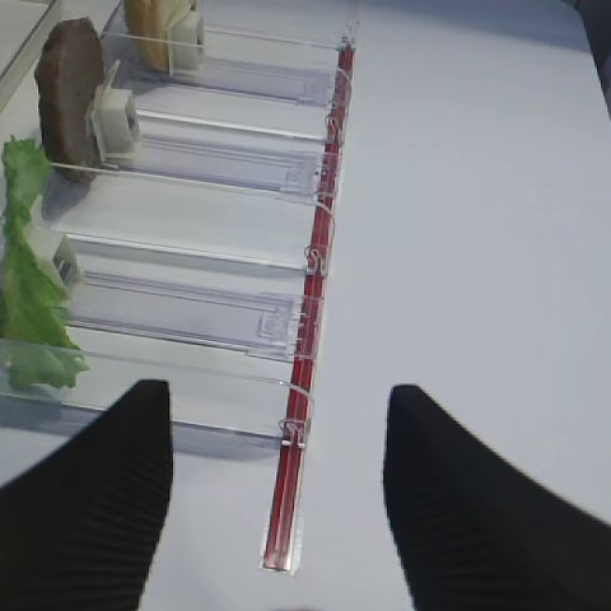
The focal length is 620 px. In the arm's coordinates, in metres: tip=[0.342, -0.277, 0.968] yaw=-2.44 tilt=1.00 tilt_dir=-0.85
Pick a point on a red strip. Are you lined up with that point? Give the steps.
Red strip: pixel (306, 379)
Where the gripper would land if lowered straight down: (290, 585)
Gap right in the picture ≈ 0.008 m
Gap up in the picture ≈ 0.096 m
Picture right, in the arm's axes = (cos(yaw), sin(yaw)) = (cos(-2.44), sin(-2.44)) = (-0.764, -0.645)
Picture up, in the arm's axes = (-sin(yaw), cos(yaw)) = (0.645, -0.764)
Move = gap right · picture right + gap up · picture up = 0.008 · (-0.764, -0.645) + 0.096 · (0.645, -0.764) = (0.056, -0.079) m
New position = tip + move = (0.342, -0.277) + (0.056, -0.079) = (0.398, -0.356) m
Distance to move = √(0.056² + (-0.079)²) = 0.097 m
Lined up (within 0.02 m)? 0.097 ≥ 0.02, so no
